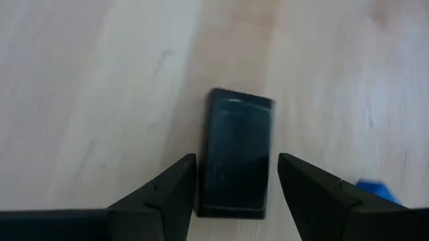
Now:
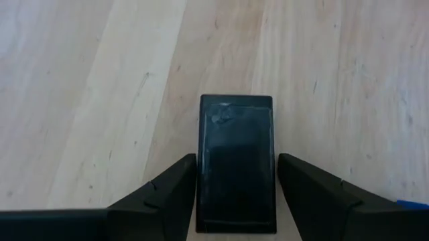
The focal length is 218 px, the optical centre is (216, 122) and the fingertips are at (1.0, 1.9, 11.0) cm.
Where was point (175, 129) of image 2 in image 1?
[194, 112]
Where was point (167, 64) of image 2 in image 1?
[187, 47]
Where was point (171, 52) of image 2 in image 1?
[191, 35]
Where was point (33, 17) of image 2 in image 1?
out of view
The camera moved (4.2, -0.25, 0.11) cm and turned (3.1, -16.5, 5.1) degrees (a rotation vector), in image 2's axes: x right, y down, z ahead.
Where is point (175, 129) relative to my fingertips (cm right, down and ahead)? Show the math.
Match in image 1: (194, 112)
Lens distortion: small
Without the rotation = (194, 112) rotated by (-3.1, 16.5, -5.1) degrees = (257, 123)
Parallax in x = 257 - 175 = 82 px
Pixels from centre = 257 - 216 = 41 px
Depth = (focal length × move right - pixels from centre × move ahead) / parallax = (218 × 4.2 - 41 × 0.11) / 82 = (915.6 - 4.51) / 82 = 911.09 / 82 = 11.1 cm
Right of the camera = (x - centre x) × depth / focal length = (175 - 216) × 11.1 / 218 = -2.1 cm
Down from the camera = (y - centre y) × depth / focal length = (129 - 122) × 11.1 / 218 = 0.4 cm
From the fingertips = (right, down, depth) - fingertips = (-2.1, 0.4, 11.1) - (1.0, 1.9, 11.0) = (-3.1, -1.5, 0.1) cm
Between the fingers? maybe
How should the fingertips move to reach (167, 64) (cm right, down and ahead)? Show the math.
Match in image 1: (187, 47)
Lens distortion: small
Without the rotation = (187, 47) rotated by (-3.1, 16.5, -5.1) degrees = (244, 60)
Parallax in x = 244 - 167 = 77 px
Pixels from centre = 244 - 216 = 28 px
Depth = (focal length × move right - pixels from centre × move ahead) / parallax = (218 × 4.2 - 28 × 0.11) / 77 = (915.6 - 3.08) / 77 = 912.52 / 77 = 11.9 cm
Right of the camera = (x - centre x) × depth / focal length = (167 - 216) × 11.9 / 218 = -2.7 cm
Down from the camera = (y - centre y) × depth / focal length = (64 - 122) × 11.9 / 218 = -3.2 cm
From the fingertips = (right, down, depth) - fingertips = (-2.7, -3.2, 11.9) - (1.0, 1.9, 11.0) = (-3.7, -5.1, 0.9) cm
Between the fingers? no
